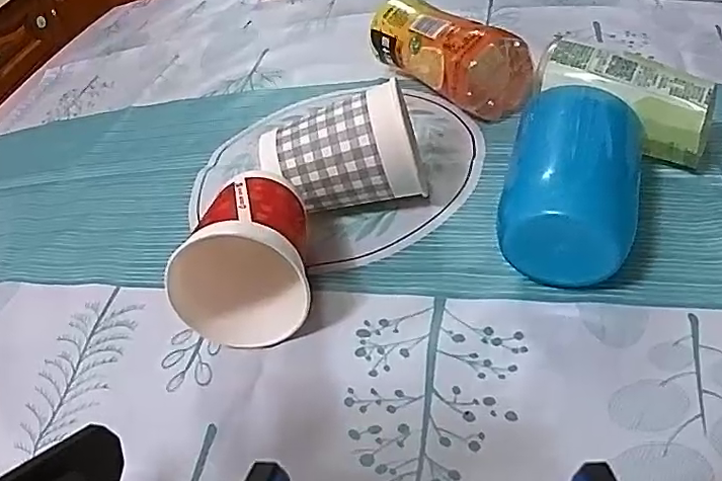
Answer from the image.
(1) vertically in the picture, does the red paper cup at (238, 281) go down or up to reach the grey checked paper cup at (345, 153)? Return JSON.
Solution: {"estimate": "up"}
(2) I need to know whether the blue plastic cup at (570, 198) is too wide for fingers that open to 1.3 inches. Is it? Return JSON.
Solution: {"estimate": true}
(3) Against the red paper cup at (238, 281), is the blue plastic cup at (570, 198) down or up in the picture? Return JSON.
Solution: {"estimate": "up"}
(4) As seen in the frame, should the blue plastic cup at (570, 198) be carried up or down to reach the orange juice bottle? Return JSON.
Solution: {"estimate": "up"}
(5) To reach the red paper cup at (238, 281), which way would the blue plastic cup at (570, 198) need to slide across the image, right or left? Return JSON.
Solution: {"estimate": "left"}
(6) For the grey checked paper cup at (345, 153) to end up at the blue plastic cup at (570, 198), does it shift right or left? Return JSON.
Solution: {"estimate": "right"}
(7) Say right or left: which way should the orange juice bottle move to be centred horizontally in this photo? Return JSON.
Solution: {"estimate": "left"}
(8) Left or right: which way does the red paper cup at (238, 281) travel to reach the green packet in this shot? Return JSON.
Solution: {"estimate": "right"}
